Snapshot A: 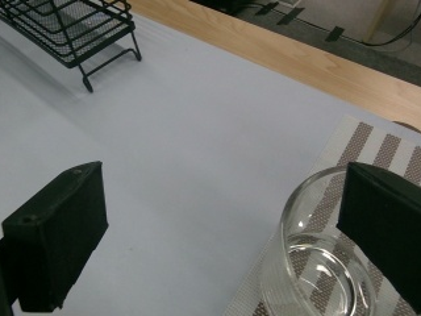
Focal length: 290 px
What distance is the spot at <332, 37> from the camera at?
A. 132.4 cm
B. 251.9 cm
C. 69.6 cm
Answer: A. 132.4 cm
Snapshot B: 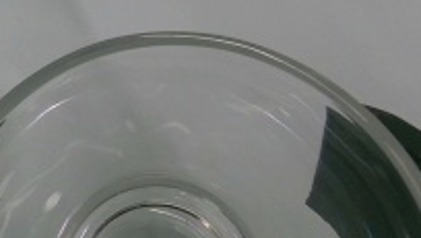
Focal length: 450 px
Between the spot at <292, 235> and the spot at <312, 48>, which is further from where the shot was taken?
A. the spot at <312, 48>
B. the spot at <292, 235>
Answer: A. the spot at <312, 48>
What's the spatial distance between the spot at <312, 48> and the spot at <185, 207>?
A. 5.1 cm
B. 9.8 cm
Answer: B. 9.8 cm
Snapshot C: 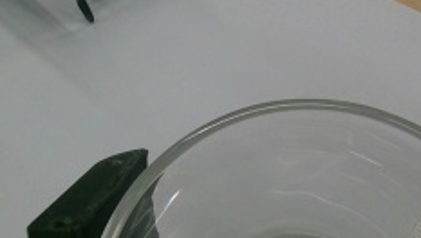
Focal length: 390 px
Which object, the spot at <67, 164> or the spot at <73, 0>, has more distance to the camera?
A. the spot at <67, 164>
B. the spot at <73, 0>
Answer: B. the spot at <73, 0>
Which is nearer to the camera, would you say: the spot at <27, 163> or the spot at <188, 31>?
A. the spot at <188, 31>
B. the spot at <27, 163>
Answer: B. the spot at <27, 163>
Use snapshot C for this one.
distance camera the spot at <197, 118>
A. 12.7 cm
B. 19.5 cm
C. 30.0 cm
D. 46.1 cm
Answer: B. 19.5 cm
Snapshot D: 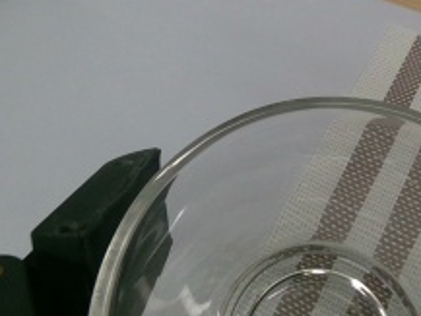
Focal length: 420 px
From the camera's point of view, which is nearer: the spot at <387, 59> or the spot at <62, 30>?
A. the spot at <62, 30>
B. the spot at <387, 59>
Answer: B. the spot at <387, 59>
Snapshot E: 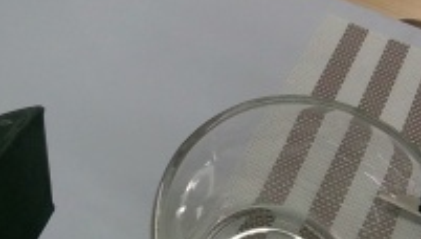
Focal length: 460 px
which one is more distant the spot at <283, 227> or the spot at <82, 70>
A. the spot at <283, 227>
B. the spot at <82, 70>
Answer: B. the spot at <82, 70>
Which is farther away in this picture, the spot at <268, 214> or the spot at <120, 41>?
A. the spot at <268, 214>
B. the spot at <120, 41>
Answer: B. the spot at <120, 41>
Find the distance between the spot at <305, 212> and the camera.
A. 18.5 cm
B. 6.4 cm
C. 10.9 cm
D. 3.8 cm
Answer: A. 18.5 cm
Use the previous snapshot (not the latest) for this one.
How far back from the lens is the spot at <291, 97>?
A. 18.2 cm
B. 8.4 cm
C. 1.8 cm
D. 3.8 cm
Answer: A. 18.2 cm
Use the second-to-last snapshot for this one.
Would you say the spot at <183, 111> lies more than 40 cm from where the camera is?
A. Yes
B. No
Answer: B. No
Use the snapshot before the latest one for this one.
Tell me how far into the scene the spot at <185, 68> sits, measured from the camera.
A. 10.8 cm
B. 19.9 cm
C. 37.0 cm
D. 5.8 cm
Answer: B. 19.9 cm
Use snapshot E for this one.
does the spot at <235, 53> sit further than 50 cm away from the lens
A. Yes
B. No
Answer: B. No
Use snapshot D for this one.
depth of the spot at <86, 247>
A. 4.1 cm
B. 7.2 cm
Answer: B. 7.2 cm
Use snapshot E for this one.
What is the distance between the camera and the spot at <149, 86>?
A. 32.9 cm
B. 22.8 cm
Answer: B. 22.8 cm
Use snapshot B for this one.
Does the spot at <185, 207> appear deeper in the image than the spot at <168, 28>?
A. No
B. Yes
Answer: A. No
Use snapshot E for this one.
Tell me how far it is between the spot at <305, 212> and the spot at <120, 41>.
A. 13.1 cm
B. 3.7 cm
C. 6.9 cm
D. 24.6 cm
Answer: A. 13.1 cm
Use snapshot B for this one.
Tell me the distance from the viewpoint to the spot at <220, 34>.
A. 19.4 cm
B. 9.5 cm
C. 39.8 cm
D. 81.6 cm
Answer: A. 19.4 cm
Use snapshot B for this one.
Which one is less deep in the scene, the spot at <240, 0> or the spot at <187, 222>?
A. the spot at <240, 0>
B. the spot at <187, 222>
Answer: B. the spot at <187, 222>
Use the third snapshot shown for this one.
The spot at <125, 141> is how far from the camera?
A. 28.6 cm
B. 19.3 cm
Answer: B. 19.3 cm
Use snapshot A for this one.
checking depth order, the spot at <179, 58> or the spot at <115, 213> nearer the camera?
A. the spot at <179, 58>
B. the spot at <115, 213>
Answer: B. the spot at <115, 213>
